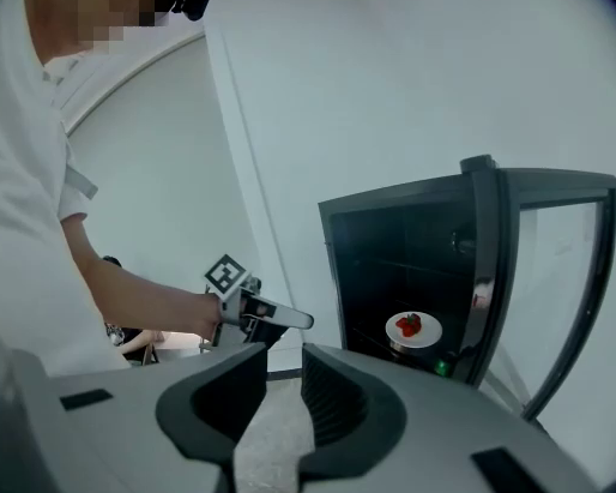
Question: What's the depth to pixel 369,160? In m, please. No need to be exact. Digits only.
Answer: 0.80

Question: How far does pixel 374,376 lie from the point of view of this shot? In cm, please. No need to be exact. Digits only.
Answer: 7

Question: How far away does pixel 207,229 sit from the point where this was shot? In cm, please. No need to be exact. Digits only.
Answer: 90

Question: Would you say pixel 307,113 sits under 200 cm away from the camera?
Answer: yes

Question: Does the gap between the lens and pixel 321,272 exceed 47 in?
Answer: no

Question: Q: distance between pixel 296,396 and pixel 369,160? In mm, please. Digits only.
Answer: 1386

